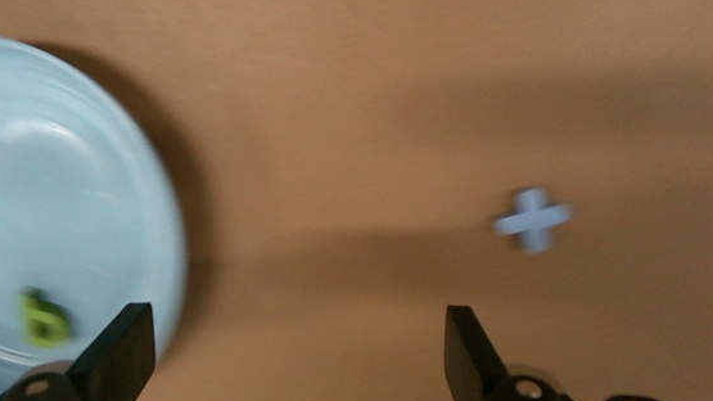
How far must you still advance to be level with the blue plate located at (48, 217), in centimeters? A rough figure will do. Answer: 10
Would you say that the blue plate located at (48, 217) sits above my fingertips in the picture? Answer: yes
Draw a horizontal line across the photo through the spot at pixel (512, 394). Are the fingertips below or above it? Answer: above
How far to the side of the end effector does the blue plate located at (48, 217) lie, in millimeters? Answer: left: 140
